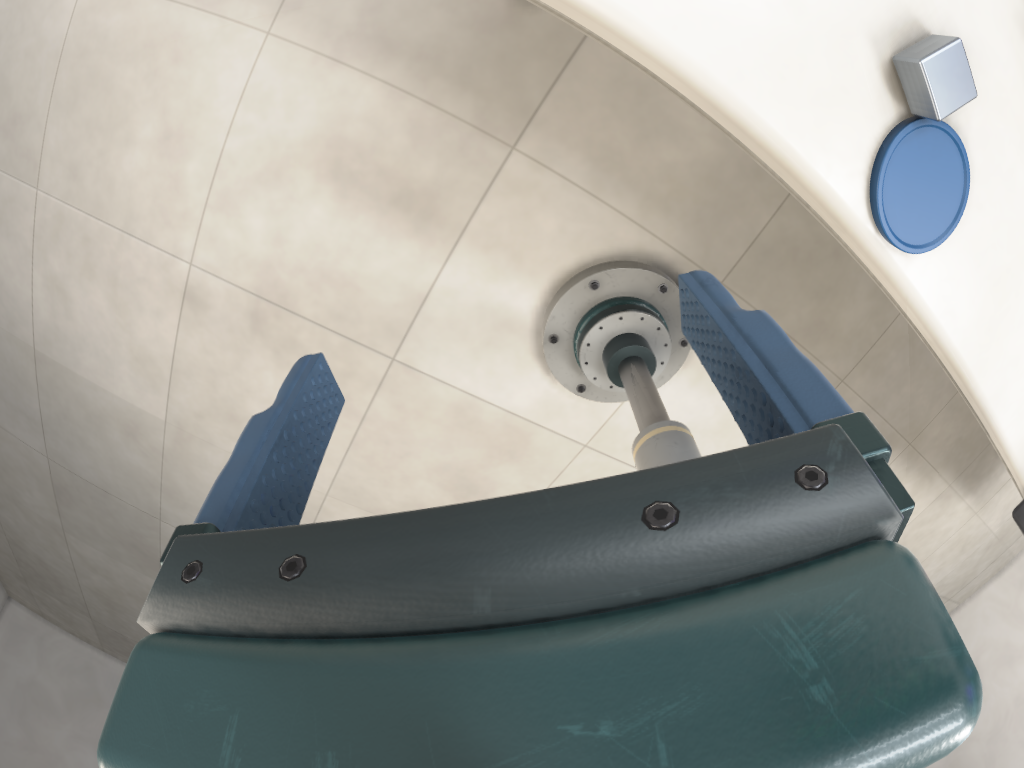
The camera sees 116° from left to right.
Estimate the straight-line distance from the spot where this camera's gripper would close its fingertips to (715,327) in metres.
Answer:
0.064

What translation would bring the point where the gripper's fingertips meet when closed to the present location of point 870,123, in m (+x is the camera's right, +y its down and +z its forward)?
(0.238, -0.157, 0.089)

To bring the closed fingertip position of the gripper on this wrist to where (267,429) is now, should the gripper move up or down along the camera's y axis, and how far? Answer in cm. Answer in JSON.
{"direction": "down", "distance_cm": 2.5}

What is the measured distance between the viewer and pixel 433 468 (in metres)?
1.494

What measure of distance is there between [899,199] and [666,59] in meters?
0.192

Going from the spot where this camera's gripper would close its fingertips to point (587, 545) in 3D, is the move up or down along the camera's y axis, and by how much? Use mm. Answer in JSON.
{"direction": "down", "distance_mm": 33}

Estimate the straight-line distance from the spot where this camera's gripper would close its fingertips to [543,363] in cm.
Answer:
114.4

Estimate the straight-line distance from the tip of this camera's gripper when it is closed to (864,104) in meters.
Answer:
0.295

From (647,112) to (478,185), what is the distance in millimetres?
397

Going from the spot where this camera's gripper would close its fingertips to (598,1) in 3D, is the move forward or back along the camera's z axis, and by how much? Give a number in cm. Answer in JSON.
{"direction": "forward", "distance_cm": 6.1}

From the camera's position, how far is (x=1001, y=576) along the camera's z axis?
8.035ft

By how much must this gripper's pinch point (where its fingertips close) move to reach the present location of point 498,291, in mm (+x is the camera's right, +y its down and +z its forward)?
(-28, -203, 1022)

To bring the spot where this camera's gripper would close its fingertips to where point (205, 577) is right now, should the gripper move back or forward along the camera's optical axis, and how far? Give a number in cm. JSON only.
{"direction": "back", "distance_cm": 8.7}

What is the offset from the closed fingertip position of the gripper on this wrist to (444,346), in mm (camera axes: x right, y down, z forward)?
(-165, -80, 1103)

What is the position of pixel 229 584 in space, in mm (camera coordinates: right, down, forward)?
(-42, 30, 63)

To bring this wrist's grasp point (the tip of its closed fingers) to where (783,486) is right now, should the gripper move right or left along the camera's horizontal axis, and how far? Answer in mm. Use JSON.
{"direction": "right", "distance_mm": 38}

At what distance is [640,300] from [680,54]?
36.43 inches

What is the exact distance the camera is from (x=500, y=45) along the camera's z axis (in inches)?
33.69

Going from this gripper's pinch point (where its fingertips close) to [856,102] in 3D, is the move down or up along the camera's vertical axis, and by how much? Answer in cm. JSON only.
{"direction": "up", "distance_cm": 16.6}

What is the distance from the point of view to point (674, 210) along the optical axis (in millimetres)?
1065
